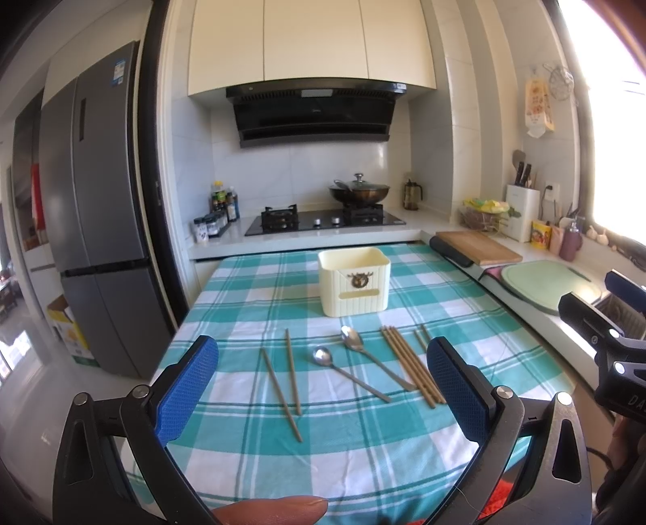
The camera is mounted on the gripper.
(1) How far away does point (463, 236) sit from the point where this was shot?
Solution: About 86.3 centimetres from the camera.
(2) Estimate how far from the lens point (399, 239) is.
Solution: Point (399, 239) sits about 103.2 centimetres away.
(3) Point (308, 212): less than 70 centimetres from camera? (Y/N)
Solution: N
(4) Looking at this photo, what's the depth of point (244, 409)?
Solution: The camera is 34.3 centimetres from point (244, 409).
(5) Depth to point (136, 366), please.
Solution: Point (136, 366) sits about 111.3 centimetres away.
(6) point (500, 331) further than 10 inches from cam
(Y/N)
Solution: Y
